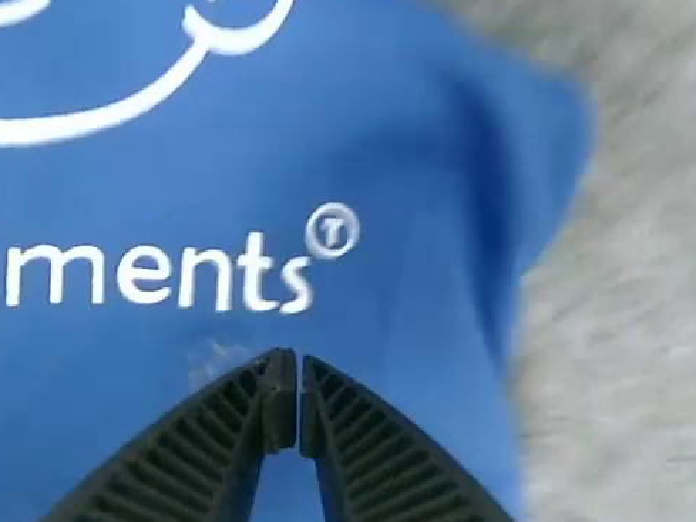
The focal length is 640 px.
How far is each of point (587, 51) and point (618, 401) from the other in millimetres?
108

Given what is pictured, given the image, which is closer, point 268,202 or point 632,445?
point 268,202

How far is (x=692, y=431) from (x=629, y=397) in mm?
29

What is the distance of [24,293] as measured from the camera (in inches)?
5.74

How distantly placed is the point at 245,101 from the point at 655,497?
0.187m

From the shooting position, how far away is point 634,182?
194 millimetres

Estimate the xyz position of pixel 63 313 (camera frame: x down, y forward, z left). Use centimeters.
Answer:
(1.2, 14.8, 6.6)

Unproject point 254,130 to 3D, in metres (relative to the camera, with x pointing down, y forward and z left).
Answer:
(-0.031, 0.151, 0.022)

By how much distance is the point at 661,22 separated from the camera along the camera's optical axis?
185 mm

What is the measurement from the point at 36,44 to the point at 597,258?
0.160m

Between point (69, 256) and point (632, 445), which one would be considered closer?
point (69, 256)

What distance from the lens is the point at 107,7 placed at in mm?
139

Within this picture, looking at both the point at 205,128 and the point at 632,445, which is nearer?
the point at 205,128

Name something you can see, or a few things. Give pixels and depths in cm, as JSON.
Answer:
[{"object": "blue shirt", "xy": [225, 138], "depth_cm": 15.0}]

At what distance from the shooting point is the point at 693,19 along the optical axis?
0.187m

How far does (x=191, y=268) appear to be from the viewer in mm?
154

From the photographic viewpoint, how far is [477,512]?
0.286 ft

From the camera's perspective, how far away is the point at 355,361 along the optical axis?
0.167 m
